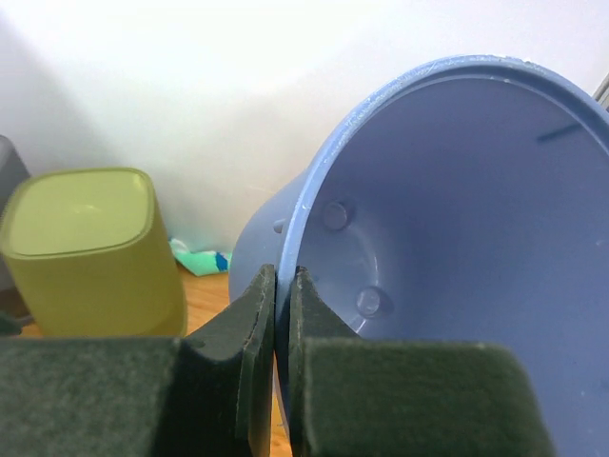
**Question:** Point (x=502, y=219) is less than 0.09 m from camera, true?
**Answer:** no

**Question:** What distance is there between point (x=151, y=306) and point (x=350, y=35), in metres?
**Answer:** approx. 0.524 m

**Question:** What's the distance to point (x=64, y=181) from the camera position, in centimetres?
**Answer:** approx. 59.6 cm

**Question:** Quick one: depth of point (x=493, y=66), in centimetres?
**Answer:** approx. 16.1 cm

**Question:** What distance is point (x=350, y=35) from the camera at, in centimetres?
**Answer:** approx. 53.0 cm

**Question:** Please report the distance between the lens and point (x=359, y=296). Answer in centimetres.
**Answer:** approx. 25.0 cm

